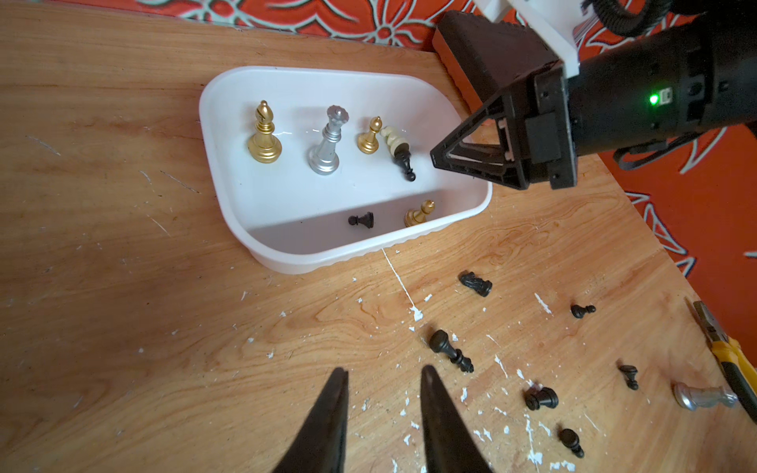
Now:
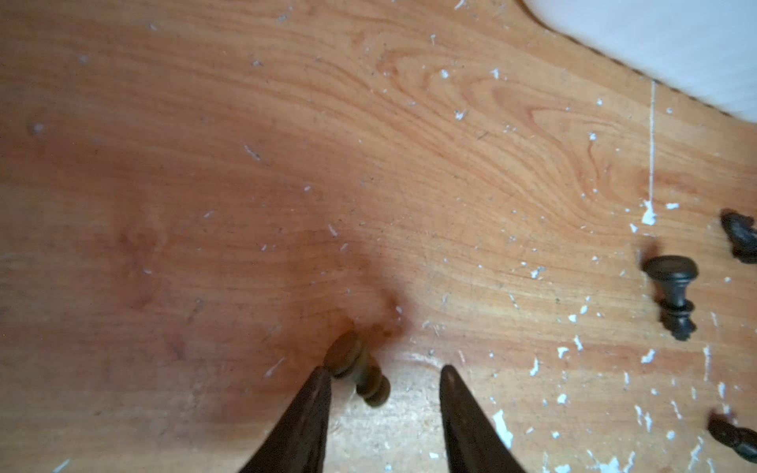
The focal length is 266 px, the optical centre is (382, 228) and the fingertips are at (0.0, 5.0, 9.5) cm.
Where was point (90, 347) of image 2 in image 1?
out of view
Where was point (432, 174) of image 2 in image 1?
[268, 403]
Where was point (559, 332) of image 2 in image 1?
[399, 429]
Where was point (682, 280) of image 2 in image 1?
[444, 345]
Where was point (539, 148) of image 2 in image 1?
[330, 332]
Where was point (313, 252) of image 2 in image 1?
out of view
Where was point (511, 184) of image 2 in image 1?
[323, 367]
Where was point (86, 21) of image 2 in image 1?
out of view
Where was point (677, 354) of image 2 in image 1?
[481, 376]
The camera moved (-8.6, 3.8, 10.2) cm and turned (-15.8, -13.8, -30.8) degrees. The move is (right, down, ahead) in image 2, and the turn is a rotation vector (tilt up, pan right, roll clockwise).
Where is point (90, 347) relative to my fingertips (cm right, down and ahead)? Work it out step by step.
In image 1: out of view, so can't triangulate
Estimated depth ≈ 8.4 cm
Right of the camera ≈ -9.3 cm
Down from the camera ≈ 3.5 cm
From the fingertips = (right, down, depth) - fingertips = (-9.3, 3.5, 8.4) - (0.0, 5.0, 9.5) = (-9.3, -1.5, -1.1) cm
Between the fingers? no
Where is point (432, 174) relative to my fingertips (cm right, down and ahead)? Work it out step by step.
In image 1: (268, 403)
Lens distortion: small
Without the rotation = (268, 403) rotated by (15.8, 13.8, 30.8) degrees = (301, 254)
Disparity in x = 301 - 432 = -131 px
Pixels from centre = 301 - 382 = -81 px
Depth = (focal length × move right - pixels from centre × move ahead) / disparity = (266 × (-8.6) - (-81) × 10.2) / (-131) = (-2287.6 - (-826.2)) / (-131) = -1461.4 / (-131) = 11.2 cm
Right of the camera ≈ 2.1 cm
Down from the camera ≈ -2.1 cm
From the fingertips = (right, down, depth) - fingertips = (2.1, -2.1, 11.2) - (0.0, 5.0, 9.5) = (2.1, -7.1, 1.7) cm
Between the fingers? no
